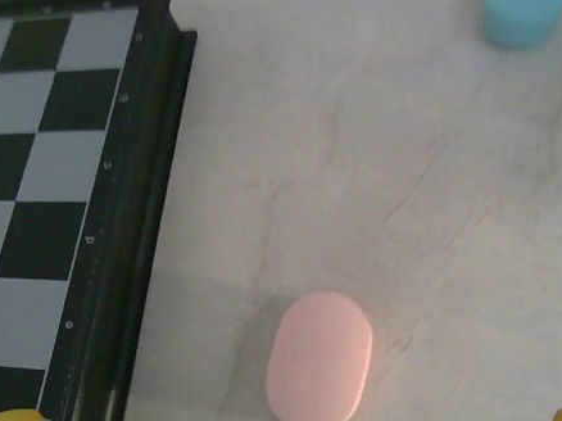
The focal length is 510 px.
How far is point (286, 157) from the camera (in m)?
0.277
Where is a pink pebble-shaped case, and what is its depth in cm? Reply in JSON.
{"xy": [320, 362], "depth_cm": 21.1}
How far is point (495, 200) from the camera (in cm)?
24.6
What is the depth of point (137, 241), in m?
0.260
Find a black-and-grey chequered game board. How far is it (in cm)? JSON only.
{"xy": [5, 195], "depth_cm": 25.1}
